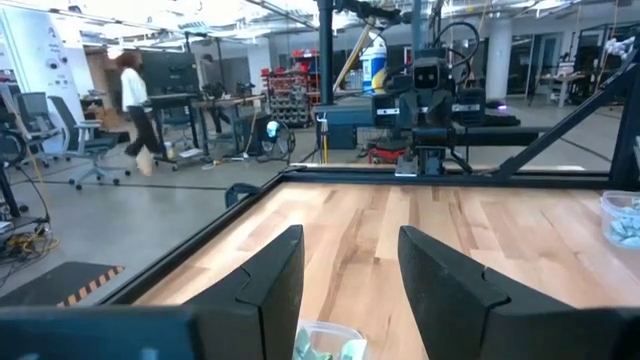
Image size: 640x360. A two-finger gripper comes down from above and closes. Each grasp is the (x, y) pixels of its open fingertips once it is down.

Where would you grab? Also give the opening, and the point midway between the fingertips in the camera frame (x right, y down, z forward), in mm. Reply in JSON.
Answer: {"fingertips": [[155, 255], [191, 263]], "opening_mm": 56, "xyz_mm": [-178, 91, 384]}

